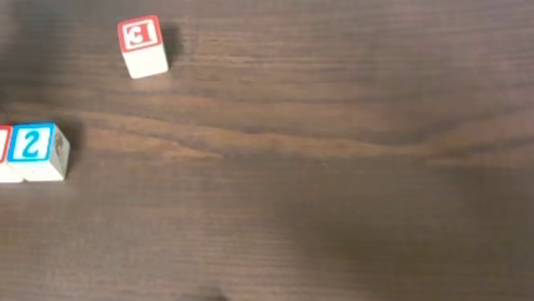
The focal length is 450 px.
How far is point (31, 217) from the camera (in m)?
0.31
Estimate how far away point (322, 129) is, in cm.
31.7
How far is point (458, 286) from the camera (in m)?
0.27
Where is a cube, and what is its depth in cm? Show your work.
Pixel: (141, 37)
Edges: (136, 18), (148, 74)
Size in pixels = √((148 − 136)² + (74 − 18)²) = 57 px
Actual size ≈ 4.1 cm
Distance from the camera = focal length × actual size ÷ size in pixels = 450 × 4.1 ÷ 57 = 32.4 cm
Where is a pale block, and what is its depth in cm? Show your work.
Pixel: (39, 142)
Edges: (10, 152), (69, 152)
Size in pixels = 69 − 10 = 59 px
Actual size ≈ 3.9 cm
Distance from the camera = focal length × actual size ÷ size in pixels = 450 × 3.9 ÷ 59 = 29.7 cm
